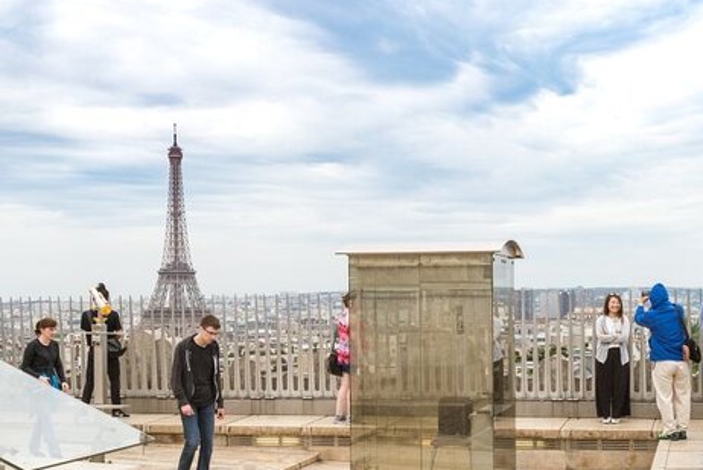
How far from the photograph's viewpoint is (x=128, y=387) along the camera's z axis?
17432mm

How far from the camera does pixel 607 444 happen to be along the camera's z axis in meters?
13.8

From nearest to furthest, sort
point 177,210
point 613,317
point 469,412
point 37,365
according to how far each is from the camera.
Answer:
1. point 469,412
2. point 37,365
3. point 613,317
4. point 177,210

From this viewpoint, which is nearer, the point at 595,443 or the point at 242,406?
the point at 595,443

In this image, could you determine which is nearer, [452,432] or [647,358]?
[452,432]

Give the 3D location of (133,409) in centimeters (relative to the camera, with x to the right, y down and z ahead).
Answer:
(-327, 263, 1738)

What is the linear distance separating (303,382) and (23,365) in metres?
5.03

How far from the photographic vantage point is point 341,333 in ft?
50.1

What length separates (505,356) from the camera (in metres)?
10.8

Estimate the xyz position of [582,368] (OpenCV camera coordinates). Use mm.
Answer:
(3107, 1807, 15312)

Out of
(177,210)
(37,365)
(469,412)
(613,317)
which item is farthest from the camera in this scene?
(177,210)

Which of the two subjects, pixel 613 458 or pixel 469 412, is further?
pixel 613 458

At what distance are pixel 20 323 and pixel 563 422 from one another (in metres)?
8.92

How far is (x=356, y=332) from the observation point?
34.7ft

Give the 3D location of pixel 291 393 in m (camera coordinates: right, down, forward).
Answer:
(-0.87, 2.29, 16.65)

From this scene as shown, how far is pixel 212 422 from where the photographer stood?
11217 millimetres

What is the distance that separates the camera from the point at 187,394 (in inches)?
431

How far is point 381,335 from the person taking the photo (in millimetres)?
10488

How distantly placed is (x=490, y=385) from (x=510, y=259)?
1.33 meters

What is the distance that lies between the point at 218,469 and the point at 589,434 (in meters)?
4.47

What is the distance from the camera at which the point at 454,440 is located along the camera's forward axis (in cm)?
1030

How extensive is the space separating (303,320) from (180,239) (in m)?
39.2

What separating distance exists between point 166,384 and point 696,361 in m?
7.87
